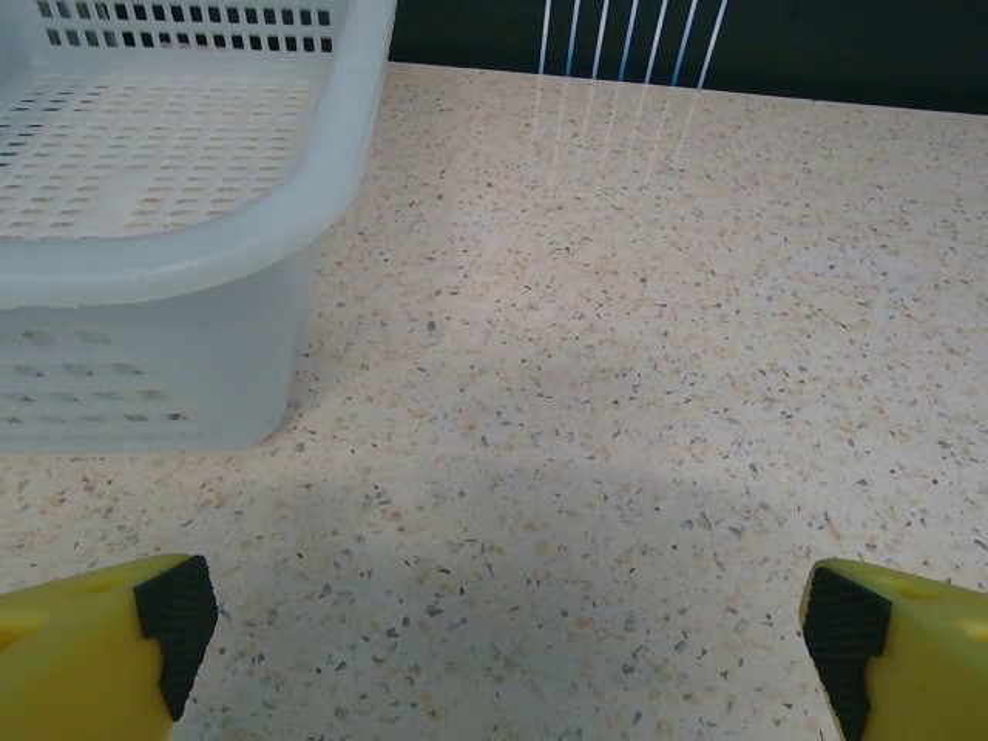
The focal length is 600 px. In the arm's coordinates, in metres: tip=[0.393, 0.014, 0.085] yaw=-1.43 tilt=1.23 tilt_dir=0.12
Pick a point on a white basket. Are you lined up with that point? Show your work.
White basket: at (182, 139)
Where the gripper would land if lowered vertically: (480, 715)
Gap right in the picture ≈ -0.167 m
Gap up in the picture ≈ 0.264 m
Picture right, in the arm's axes = (cos(yaw), sin(yaw)) = (cos(-1.43), sin(-1.43)) = (0.140, -0.990)
Picture up, in the arm's axes = (-sin(yaw), cos(yaw)) = (0.990, 0.140)
Move = gap right × picture right + gap up × picture up = -0.167 × (0.140, -0.990) + 0.264 × (0.990, 0.140) = (0.238, 0.202) m
New position = tip + move = (0.393, 0.014) + (0.238, 0.202) = (0.631, 0.216) m
Length of the move = √(0.238² + 0.202²) = 0.312 m
Lined up (within 0.02 m)? 0.312 ≥ 0.02, so no
